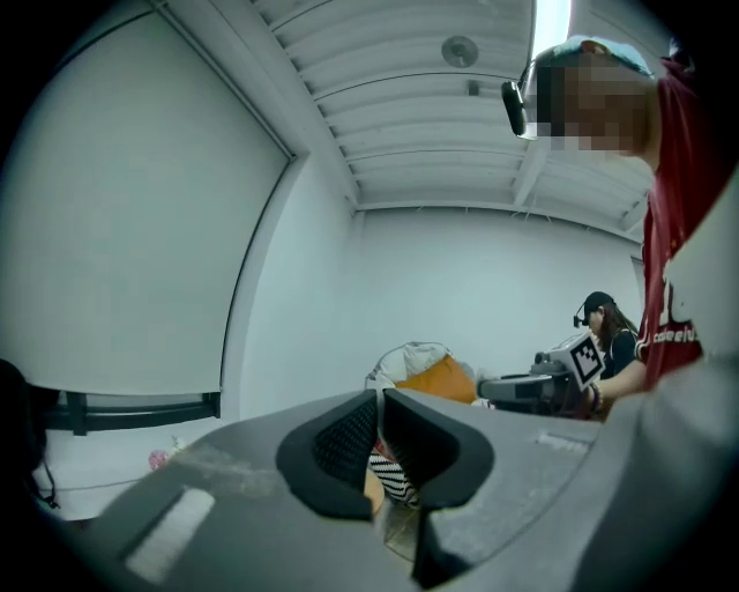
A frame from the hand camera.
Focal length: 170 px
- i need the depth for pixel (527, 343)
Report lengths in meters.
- Roughly 1.315 m
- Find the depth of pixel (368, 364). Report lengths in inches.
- Roughly 65.0 in
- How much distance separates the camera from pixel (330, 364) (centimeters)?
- Roughly 174.0 cm
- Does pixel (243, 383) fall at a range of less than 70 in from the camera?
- Yes
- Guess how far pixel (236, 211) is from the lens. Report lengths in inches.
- Roughly 35.0 in
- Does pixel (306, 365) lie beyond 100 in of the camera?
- No
